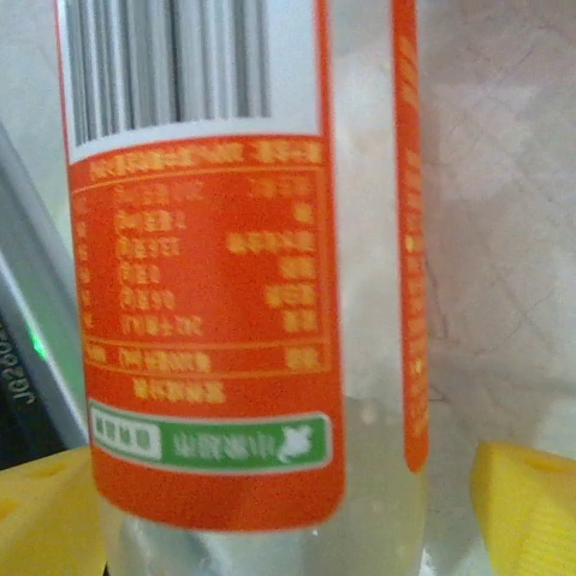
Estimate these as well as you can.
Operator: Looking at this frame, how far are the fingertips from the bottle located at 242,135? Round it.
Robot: approx 0.06m
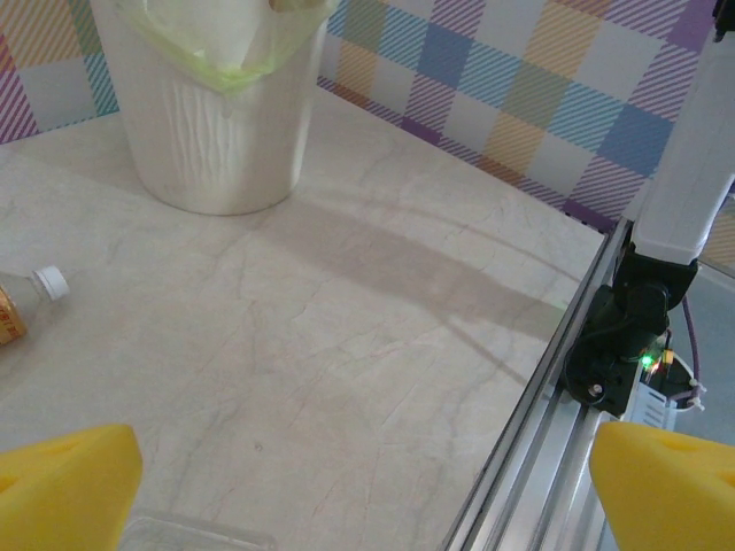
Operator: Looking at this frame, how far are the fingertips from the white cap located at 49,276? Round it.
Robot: approx 0.42m
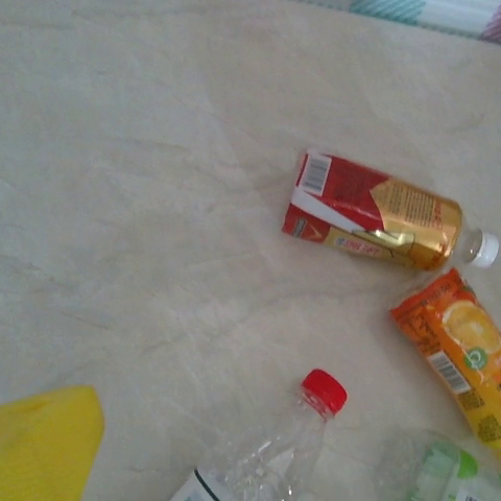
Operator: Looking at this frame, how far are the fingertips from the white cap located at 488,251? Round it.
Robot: approx 0.29m
